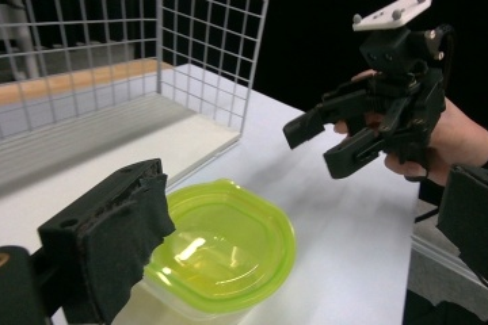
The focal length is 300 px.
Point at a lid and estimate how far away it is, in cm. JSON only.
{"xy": [218, 255], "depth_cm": 20.6}
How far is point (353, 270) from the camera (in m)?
0.283
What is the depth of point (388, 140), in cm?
22.0
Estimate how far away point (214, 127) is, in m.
0.409
